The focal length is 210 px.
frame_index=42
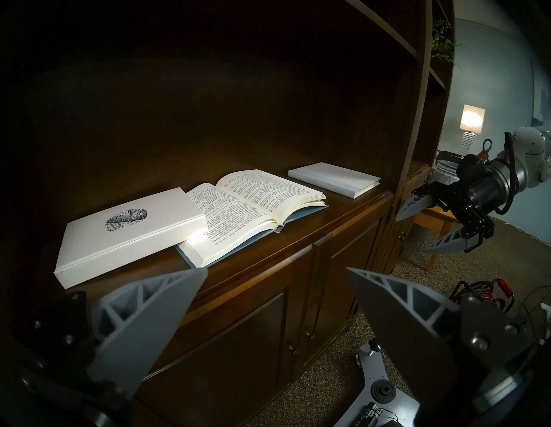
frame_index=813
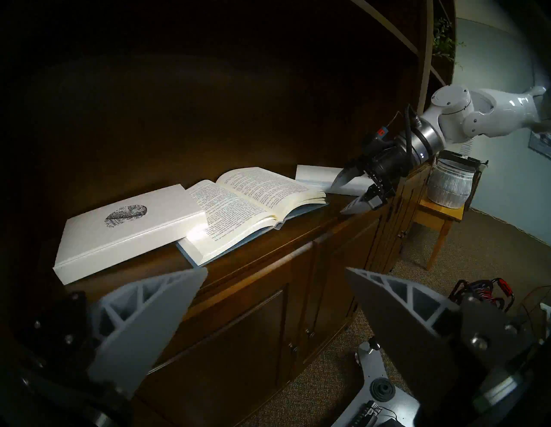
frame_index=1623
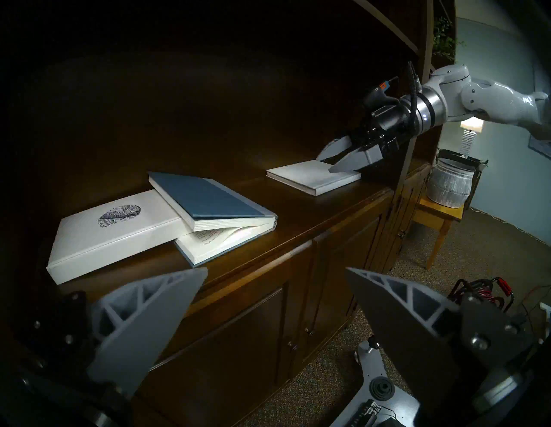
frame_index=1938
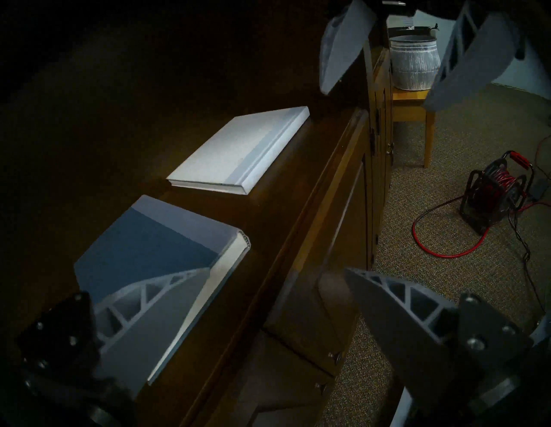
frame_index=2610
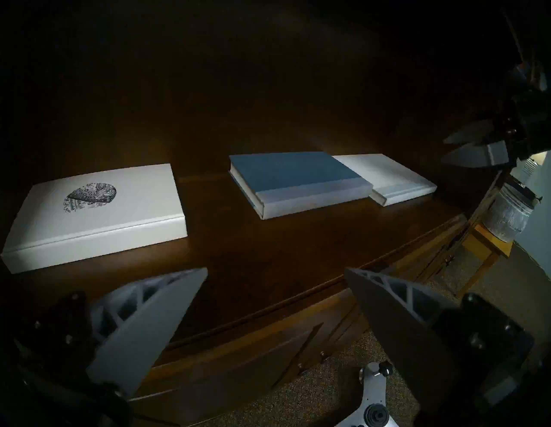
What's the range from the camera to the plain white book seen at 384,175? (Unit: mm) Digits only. 480
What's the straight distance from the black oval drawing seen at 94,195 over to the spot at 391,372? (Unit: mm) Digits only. 1014
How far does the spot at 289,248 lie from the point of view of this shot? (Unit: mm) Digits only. 276
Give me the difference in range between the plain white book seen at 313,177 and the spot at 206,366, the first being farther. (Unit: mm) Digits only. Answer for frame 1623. 293
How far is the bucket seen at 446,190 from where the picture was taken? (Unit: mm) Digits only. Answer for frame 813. 1201
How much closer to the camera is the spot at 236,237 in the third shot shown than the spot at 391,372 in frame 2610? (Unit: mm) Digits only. 341
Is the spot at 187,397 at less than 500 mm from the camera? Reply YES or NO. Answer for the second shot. YES
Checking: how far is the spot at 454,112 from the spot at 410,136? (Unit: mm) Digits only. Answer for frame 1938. 604
